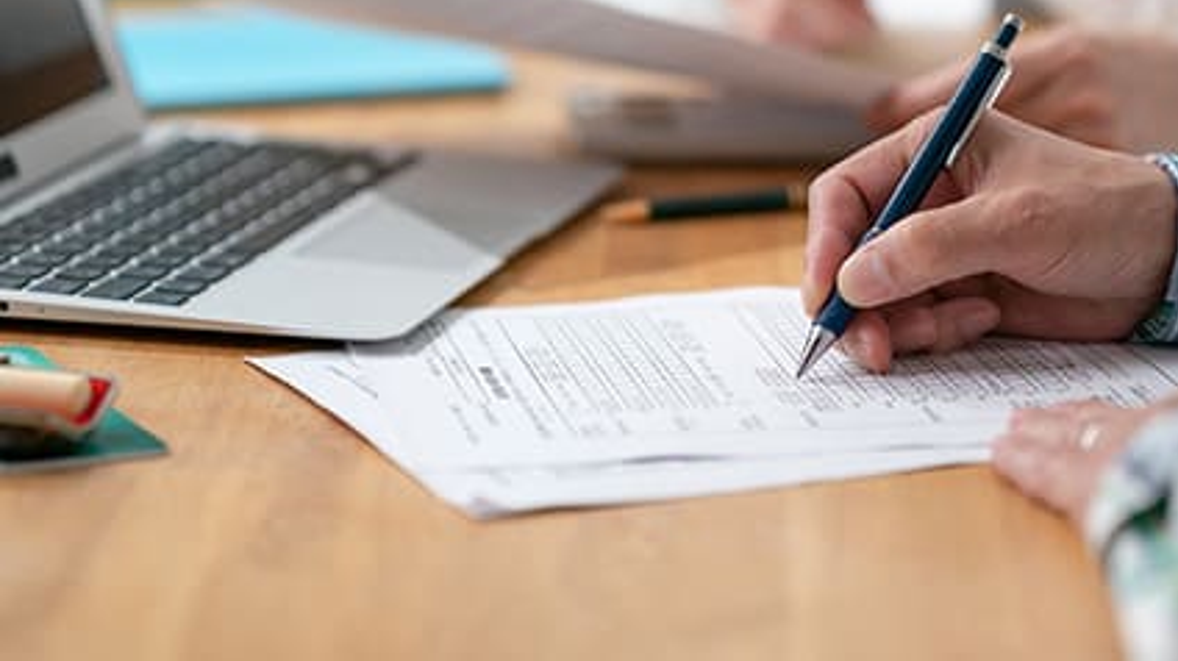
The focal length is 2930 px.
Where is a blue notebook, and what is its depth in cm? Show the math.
Location: (290, 59)
Endpoints: (123, 54), (507, 70)
Apparent span = sqrt((507 - 123)^2 + (70 - 54)^2) = 384 px
True span ≈ 18.6 cm
Depth = focal length * true span / apparent span = 2930 * 18.6 / 384 = 141.9 cm
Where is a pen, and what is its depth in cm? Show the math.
Location: (923, 170)
Endpoints: (798, 379), (1018, 18)
Apparent span = sqrt((1018 - 798)^2 + (379 - 18)^2) = 423 px
True span ≈ 14.0 cm
Depth = focal length * true span / apparent span = 2930 * 14.0 / 423 = 97.0 cm
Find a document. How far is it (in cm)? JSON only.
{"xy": [695, 398], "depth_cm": 91.6}
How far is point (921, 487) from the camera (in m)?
0.869
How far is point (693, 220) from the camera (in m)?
1.164
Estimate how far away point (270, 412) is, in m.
0.915
